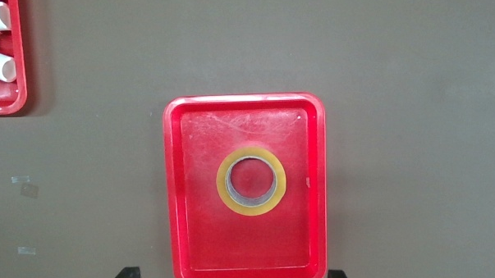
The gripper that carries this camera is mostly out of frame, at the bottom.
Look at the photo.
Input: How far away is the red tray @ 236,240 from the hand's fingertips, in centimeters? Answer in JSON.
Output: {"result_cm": 41.8}
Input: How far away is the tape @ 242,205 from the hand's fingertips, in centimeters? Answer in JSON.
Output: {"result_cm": 35.1}
